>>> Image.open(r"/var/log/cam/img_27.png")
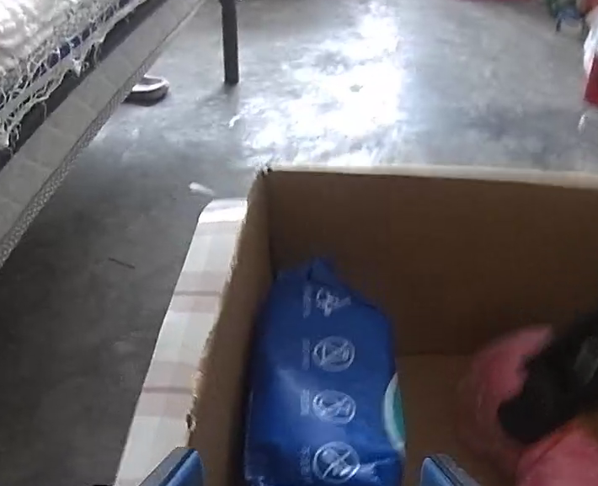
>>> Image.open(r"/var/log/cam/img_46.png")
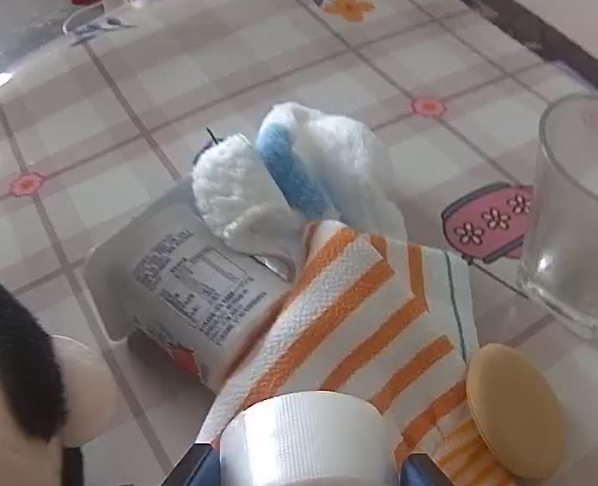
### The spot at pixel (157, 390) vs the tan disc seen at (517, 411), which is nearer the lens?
The tan disc seen at (517, 411).

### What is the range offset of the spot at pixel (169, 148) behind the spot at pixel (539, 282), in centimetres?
9.3 cm.

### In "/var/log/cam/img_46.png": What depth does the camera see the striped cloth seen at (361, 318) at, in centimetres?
21.0 cm.

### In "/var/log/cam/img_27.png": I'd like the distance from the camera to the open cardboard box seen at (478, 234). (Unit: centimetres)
28.2 cm.

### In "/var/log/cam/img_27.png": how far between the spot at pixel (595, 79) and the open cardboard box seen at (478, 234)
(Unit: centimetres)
141.6 cm.

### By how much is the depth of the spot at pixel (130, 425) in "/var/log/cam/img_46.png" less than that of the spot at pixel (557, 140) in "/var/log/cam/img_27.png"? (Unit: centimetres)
111.1 cm.

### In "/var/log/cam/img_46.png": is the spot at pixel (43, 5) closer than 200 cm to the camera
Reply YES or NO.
YES.

